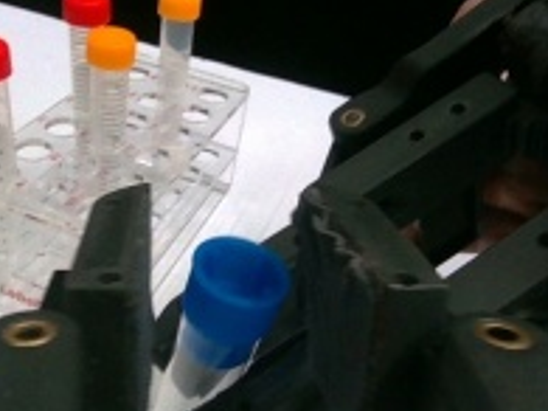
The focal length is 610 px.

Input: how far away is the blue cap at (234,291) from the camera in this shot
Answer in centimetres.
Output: 9.6
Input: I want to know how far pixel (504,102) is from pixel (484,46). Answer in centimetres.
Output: 1.8
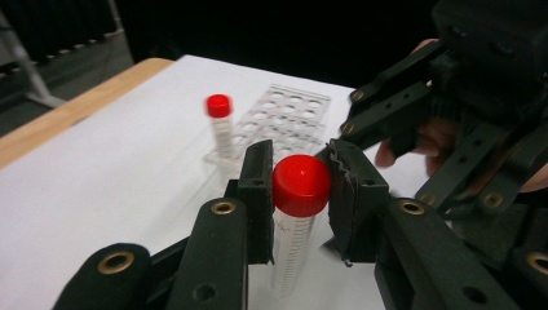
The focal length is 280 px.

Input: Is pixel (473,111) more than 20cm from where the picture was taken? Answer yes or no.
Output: no
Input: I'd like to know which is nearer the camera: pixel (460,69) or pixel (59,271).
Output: pixel (460,69)
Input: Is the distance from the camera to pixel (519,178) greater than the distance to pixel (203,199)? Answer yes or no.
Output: no
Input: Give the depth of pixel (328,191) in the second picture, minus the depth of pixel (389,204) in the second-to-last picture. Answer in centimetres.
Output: -4.9
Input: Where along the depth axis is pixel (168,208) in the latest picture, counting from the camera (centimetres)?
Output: 29.8
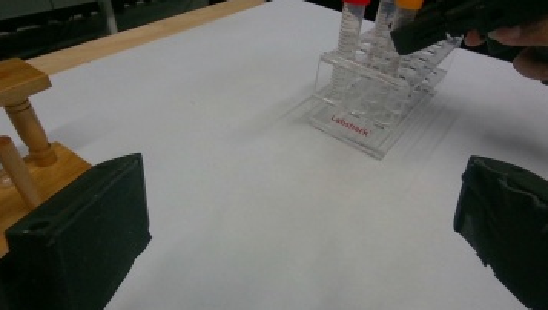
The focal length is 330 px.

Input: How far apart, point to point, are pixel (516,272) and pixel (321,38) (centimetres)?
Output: 46.5
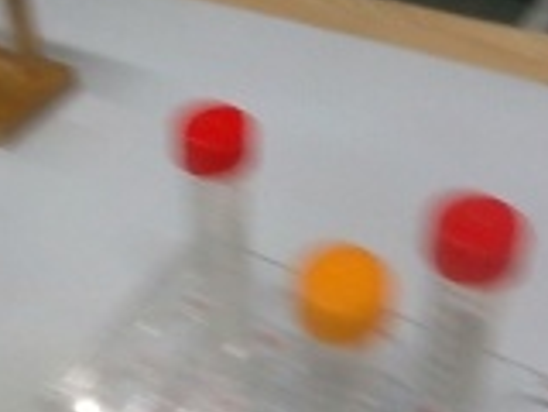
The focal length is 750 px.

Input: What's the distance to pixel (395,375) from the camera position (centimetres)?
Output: 20.3
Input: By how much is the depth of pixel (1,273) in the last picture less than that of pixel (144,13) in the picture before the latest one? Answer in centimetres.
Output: 177.9
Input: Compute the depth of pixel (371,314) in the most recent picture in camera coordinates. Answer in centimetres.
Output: 15.8
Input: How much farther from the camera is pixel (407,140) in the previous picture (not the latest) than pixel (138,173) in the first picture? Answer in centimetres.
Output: 5.9
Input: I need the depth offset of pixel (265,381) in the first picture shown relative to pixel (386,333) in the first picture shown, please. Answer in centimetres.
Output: 3.6
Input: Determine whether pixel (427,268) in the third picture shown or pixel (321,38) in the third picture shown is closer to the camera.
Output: pixel (427,268) in the third picture shown
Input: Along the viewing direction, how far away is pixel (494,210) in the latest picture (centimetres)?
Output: 16.9
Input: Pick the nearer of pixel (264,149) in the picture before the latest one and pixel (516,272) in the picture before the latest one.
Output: pixel (516,272) in the picture before the latest one
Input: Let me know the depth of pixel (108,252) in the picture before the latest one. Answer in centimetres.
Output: 7.2
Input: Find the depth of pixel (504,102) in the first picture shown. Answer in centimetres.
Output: 13.7
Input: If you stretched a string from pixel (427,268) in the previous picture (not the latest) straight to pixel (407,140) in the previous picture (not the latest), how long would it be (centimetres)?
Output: 14.0
